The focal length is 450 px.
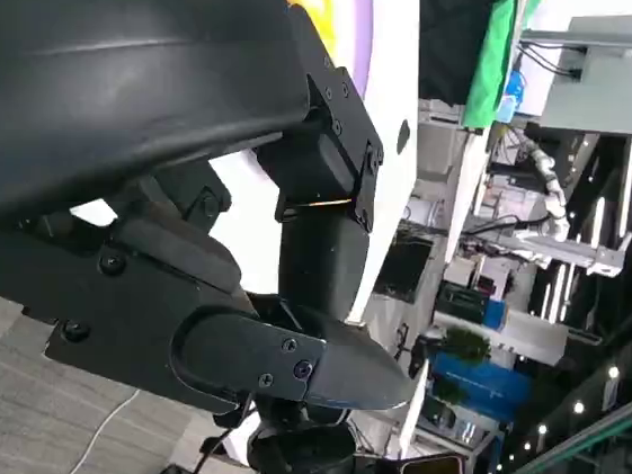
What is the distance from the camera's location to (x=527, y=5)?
3.380 feet

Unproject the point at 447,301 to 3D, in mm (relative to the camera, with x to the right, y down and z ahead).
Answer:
(1485, 728, 5006)

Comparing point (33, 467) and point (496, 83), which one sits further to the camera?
point (33, 467)

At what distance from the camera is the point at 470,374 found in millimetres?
4863

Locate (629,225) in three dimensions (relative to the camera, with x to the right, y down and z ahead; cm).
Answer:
(295.3, -10.7, 413.9)

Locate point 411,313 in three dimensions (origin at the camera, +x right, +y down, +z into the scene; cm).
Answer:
(98.0, 78.9, 455.4)

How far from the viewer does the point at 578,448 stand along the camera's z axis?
386.7 cm

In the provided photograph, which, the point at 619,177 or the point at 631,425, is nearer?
the point at 631,425

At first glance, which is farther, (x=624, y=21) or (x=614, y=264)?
(x=614, y=264)

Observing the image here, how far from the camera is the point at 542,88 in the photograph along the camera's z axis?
1.810 metres

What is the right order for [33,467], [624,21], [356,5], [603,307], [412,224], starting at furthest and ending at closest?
[603,307] → [412,224] → [624,21] → [33,467] → [356,5]

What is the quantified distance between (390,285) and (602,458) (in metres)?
2.800

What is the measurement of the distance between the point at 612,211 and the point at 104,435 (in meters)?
4.860

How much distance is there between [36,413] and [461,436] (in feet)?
15.101

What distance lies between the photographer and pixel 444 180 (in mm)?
1383

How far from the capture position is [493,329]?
4.791 metres

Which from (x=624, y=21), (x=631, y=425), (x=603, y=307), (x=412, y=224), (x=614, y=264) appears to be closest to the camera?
(x=624, y=21)

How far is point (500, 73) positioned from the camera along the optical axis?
916mm

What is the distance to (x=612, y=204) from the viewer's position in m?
4.466

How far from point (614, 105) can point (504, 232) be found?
1.160m

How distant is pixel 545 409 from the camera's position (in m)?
4.503

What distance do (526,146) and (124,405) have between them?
2108 millimetres

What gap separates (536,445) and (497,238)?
316.0 cm
